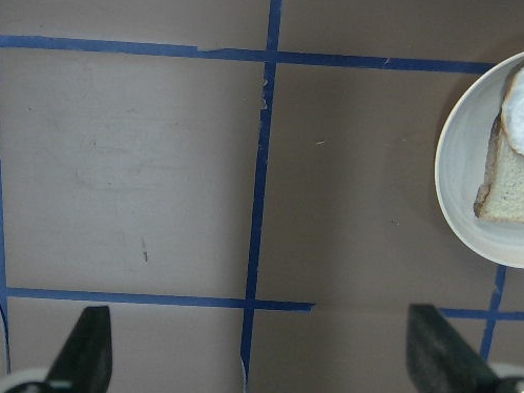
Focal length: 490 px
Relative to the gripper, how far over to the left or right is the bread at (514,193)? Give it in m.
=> Right by 0.251 m.
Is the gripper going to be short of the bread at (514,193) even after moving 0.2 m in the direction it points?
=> Yes.
